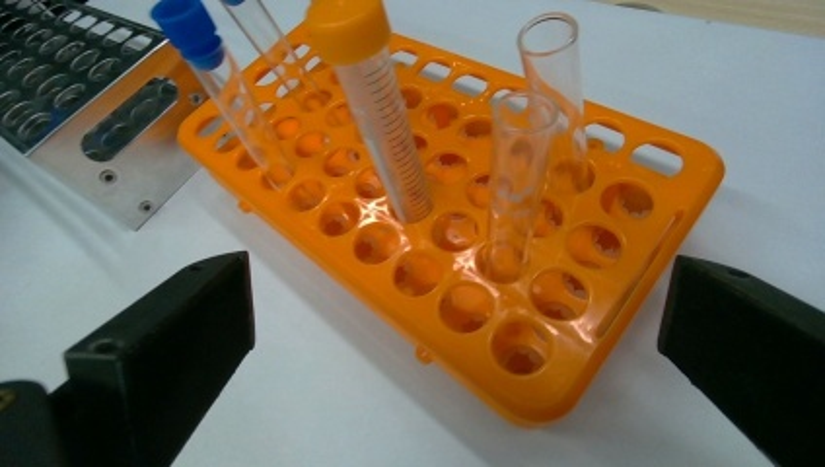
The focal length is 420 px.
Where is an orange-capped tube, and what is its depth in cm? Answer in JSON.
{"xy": [347, 24], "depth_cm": 10.3}
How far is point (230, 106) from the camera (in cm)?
15.8
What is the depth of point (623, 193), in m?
0.161
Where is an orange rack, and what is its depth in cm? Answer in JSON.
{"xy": [522, 335], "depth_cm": 14.1}
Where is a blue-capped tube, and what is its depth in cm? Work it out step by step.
Position in the image: (213, 61)
Opposite edges: (212, 99), (242, 78)
Apparent span = sqrt((242 - 212)^2 + (99 - 78)^2) = 37 px
Physical span ≈ 1.3 cm
Depth = focal length * physical span / apparent span = 420 * 1.3 / 37 = 14.8 cm
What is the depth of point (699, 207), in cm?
14.8
